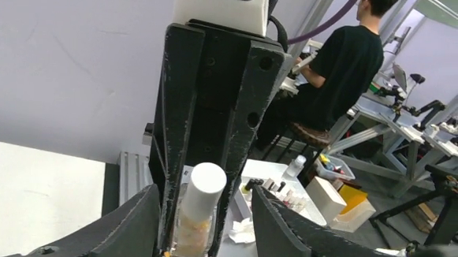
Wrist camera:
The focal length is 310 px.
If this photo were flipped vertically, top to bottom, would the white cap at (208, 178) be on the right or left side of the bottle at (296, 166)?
left
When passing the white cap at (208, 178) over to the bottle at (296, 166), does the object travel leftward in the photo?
no
